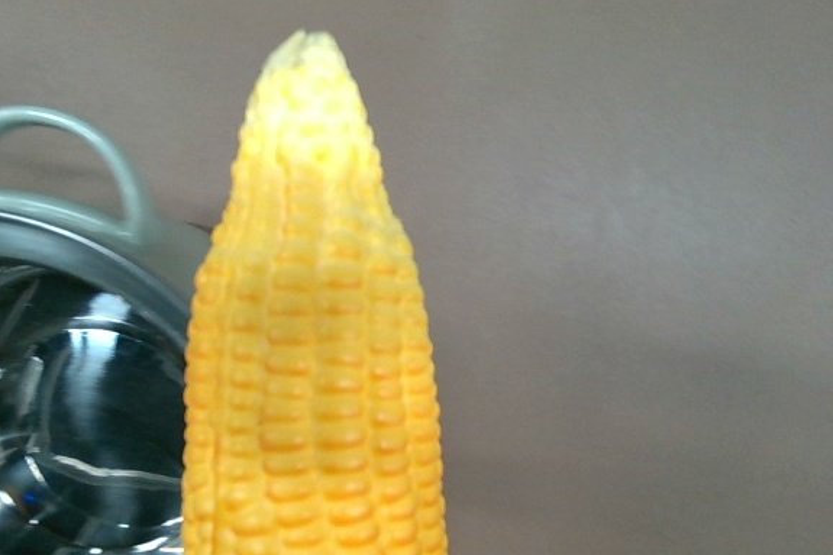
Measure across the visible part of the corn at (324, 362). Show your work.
Real span ≈ 4.2 cm
Opposite edges: (189, 362), (432, 362)
Span in pixels = 432 − 189 = 243 px
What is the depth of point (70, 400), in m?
0.32
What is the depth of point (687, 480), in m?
0.35
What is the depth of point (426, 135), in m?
0.30
